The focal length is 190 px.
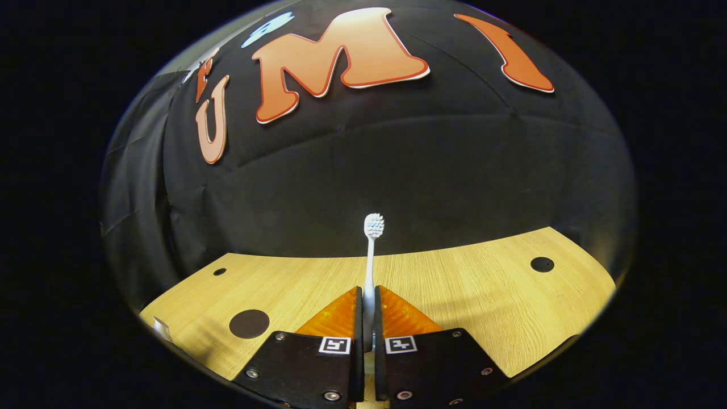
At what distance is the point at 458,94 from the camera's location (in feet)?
0.700

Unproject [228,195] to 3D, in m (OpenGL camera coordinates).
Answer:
(-0.416, 0.048, -0.440)

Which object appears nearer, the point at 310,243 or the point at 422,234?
the point at 422,234

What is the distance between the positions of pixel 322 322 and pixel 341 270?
12.41 inches

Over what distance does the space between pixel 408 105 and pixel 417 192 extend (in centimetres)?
17.4

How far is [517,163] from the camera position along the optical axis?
9.52 inches

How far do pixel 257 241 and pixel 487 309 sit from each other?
23.63 inches

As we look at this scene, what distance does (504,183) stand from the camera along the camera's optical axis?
26.9 cm

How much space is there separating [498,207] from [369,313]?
337 mm

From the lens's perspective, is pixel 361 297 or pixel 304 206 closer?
pixel 361 297

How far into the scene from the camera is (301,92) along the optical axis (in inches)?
10.36

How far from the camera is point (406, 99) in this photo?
24.1 cm

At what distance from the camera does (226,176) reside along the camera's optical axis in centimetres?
40.6

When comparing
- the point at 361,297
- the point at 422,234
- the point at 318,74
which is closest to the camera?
the point at 361,297

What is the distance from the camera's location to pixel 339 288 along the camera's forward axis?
0.317 m

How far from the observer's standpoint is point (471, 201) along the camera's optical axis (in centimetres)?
30.6

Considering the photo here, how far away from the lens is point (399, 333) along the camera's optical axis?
7.4 cm

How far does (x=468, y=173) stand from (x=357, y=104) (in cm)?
23.6

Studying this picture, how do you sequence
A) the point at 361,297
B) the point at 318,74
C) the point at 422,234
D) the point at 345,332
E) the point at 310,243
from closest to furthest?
the point at 345,332 < the point at 361,297 < the point at 318,74 < the point at 422,234 < the point at 310,243

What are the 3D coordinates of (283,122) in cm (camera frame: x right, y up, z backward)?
(-16.4, 19.7, -30.1)

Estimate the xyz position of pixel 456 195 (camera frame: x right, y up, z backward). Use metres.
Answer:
(0.169, 0.029, -0.307)

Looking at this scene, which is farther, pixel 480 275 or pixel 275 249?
pixel 275 249
